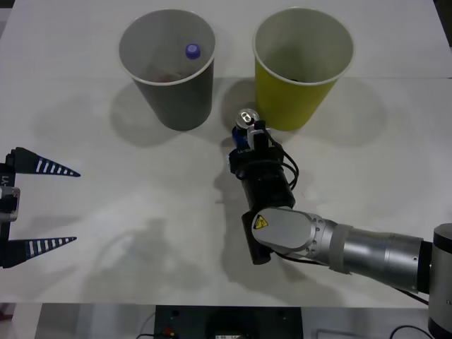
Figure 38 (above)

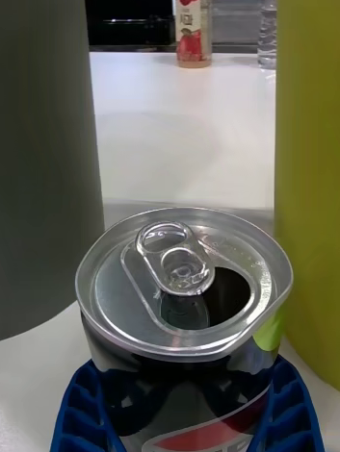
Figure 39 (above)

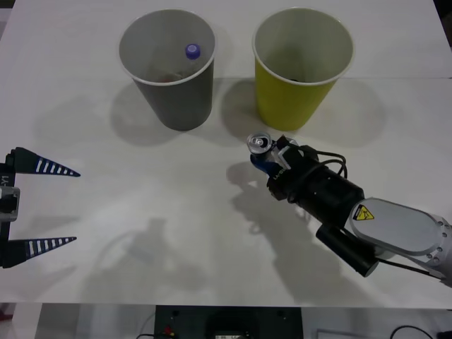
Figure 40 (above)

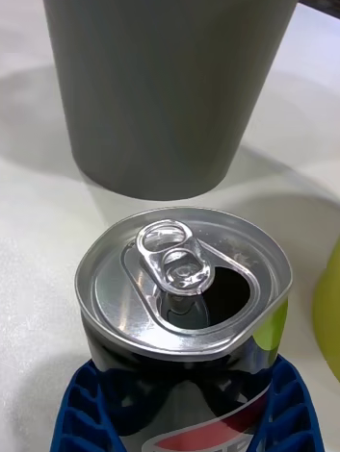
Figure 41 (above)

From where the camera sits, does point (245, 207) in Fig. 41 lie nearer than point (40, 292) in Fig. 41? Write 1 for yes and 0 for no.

0

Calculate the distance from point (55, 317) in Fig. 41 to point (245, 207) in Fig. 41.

approximately 7.4 in

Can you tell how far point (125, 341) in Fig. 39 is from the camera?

approximately 3.7 in

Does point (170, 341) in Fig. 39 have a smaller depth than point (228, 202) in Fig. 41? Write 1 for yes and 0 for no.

1

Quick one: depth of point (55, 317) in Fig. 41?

approximately 9.3 in

